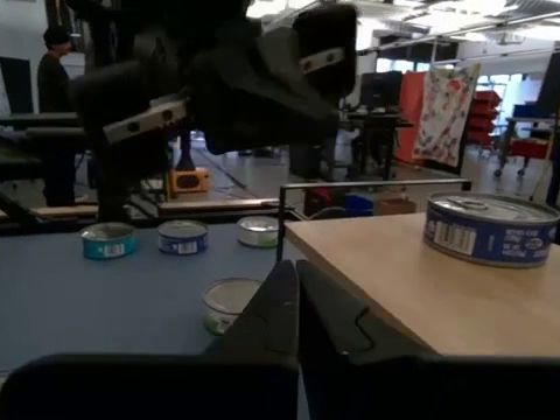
1. What forward distance along the approach axis separates the fingertips from the blue-sided tin at (491, 229)? Report lengths in m. Tell me briefly.
0.13 meters from the fingertips.
2. Sideways move to line up with the blue-sided tin at (491, 229), please. Report lengths in m. Tell me briefly.
Approximately 0.14 meters to the right.
